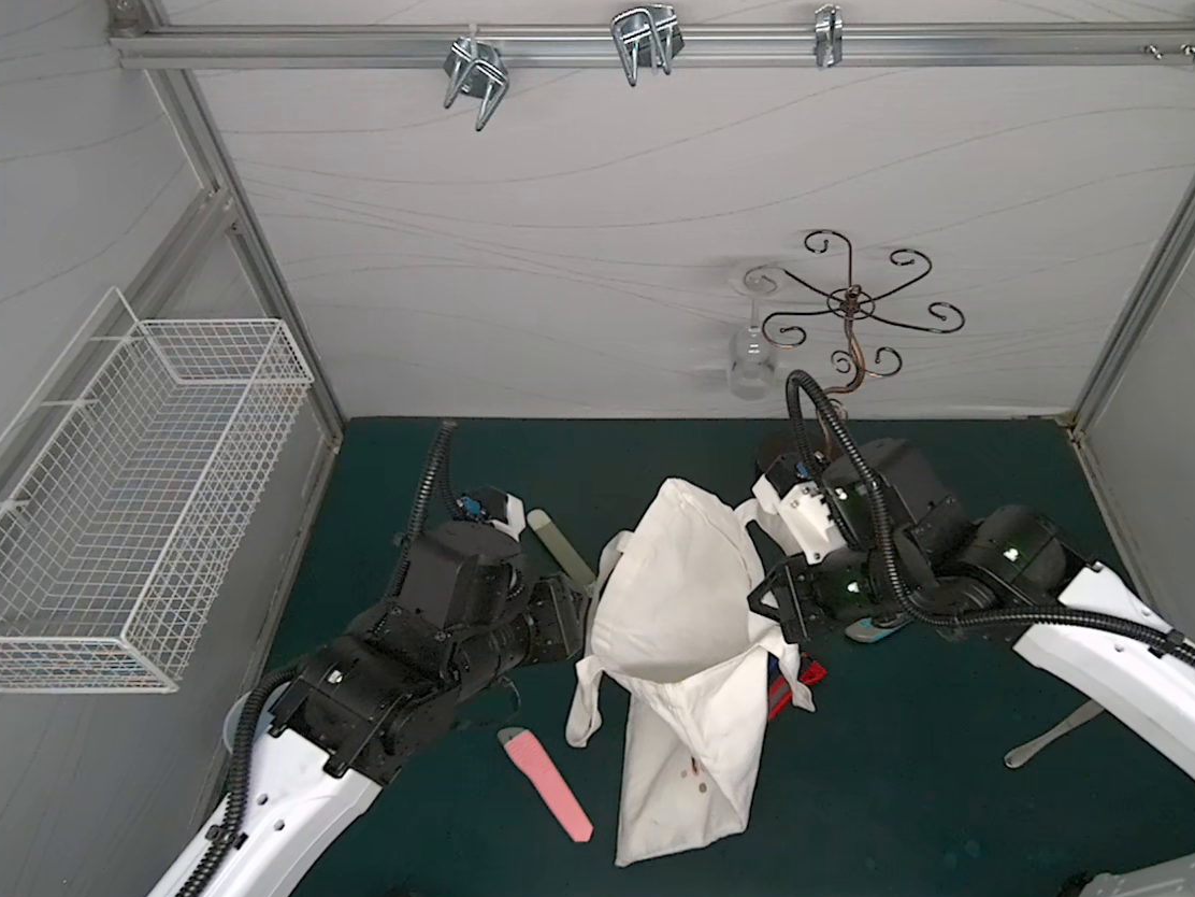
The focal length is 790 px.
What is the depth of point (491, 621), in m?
0.535
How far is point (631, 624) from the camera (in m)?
0.817
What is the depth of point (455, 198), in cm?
98.6
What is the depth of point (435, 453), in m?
0.511
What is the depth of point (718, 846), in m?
0.757
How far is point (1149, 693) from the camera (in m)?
0.446
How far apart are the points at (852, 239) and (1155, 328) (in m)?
0.479
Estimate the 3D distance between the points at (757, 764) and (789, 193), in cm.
68.2
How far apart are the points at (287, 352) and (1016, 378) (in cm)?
101.3
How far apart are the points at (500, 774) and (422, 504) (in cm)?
49.2
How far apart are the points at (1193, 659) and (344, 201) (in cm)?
100.7
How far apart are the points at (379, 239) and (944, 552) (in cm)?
83.5
